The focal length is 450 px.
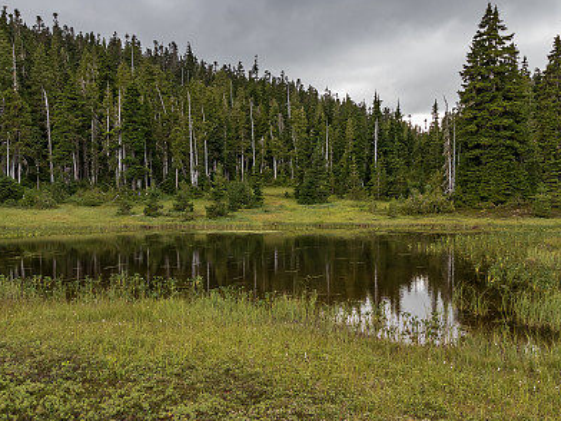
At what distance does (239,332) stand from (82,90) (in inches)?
2512

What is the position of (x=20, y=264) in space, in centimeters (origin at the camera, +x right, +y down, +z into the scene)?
(-1320, 280, 2442)

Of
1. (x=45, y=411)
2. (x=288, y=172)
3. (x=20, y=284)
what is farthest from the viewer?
(x=288, y=172)

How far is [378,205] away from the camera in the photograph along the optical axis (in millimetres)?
54336

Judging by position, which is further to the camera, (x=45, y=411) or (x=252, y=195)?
(x=252, y=195)

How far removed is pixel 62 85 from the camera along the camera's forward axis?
69365 millimetres

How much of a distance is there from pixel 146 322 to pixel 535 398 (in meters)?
8.99

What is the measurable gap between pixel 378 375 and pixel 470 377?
168 centimetres

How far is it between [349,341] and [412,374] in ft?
8.61

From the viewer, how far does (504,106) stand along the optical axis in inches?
1765

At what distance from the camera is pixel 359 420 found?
21.3 feet

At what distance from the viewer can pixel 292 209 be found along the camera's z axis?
5382 centimetres

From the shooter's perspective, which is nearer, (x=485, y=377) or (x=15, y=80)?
(x=485, y=377)

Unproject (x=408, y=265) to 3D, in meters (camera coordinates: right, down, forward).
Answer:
(6.77, 2.89, 23.14)

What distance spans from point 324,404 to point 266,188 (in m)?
63.8

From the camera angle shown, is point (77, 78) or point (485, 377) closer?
point (485, 377)

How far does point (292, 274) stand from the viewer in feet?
69.8

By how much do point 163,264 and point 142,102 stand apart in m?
46.0

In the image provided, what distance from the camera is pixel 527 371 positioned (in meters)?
8.67

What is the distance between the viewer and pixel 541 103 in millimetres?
54866

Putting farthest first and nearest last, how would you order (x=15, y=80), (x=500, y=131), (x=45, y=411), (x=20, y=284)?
(x=15, y=80) > (x=500, y=131) > (x=20, y=284) > (x=45, y=411)

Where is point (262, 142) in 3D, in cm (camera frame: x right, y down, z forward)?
(-260, -1140, 7753)

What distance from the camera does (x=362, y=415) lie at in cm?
663
